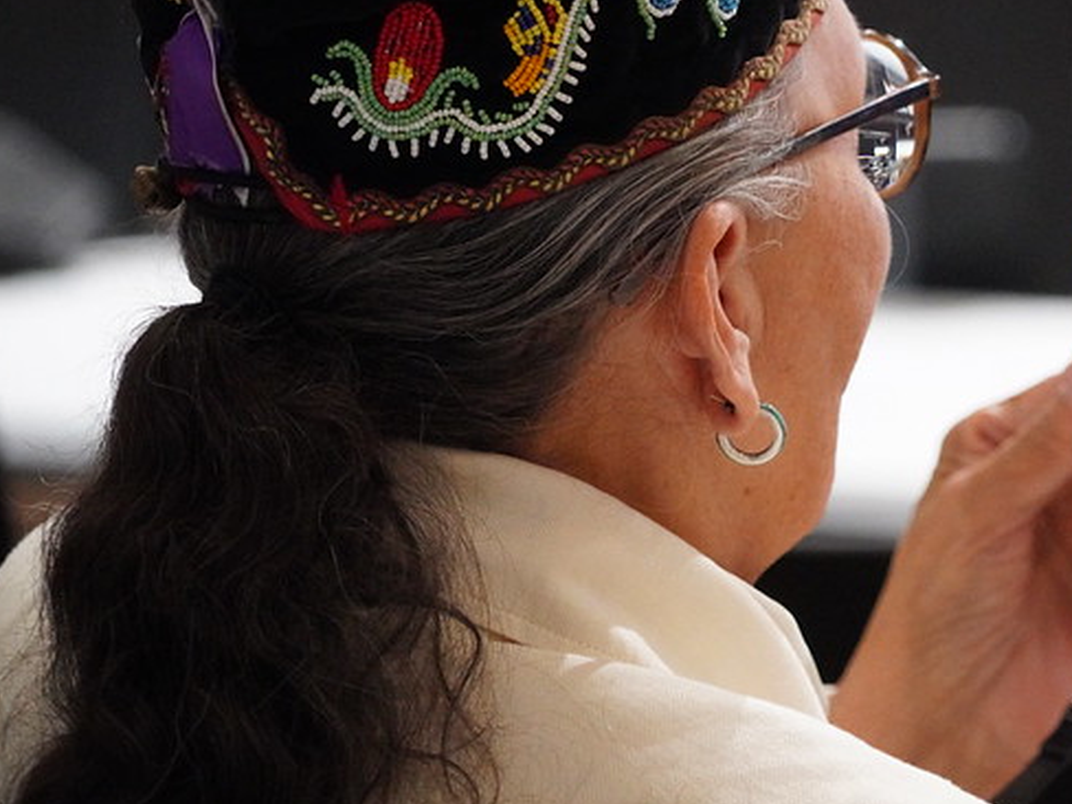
> From the camera, how far is the eyeglasses?
(A) 28.3 centimeters
(B) 104.2 centimeters
(C) 14.7 centimeters
(D) 54.3 centimeters
B
